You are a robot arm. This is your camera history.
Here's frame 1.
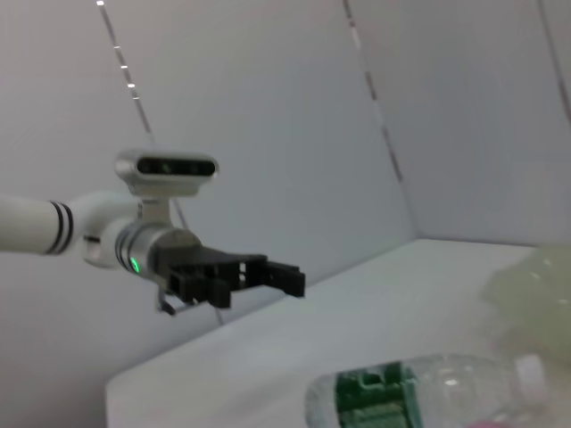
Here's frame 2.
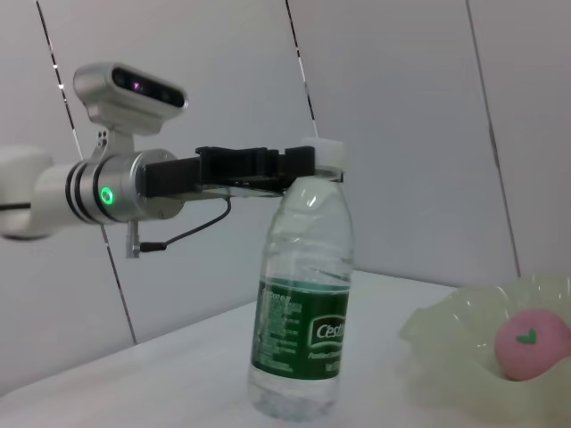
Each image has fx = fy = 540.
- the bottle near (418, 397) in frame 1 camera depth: 38.8 centimeters.
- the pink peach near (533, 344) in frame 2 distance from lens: 45.7 centimeters.
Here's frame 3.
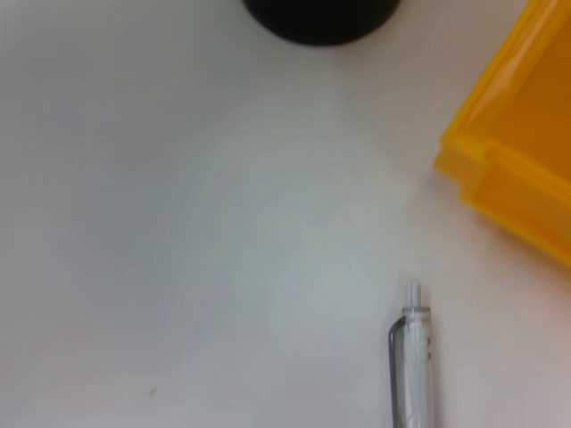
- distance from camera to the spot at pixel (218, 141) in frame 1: 92.2 centimeters.
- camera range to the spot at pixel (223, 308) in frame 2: 94.8 centimeters.
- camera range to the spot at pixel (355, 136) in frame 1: 99.5 centimeters.
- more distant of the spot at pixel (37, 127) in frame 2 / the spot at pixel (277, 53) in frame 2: The spot at pixel (277, 53) in frame 2.
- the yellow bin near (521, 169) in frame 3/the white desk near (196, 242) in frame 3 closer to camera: The yellow bin.
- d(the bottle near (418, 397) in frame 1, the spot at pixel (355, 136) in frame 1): 66.7 centimeters.
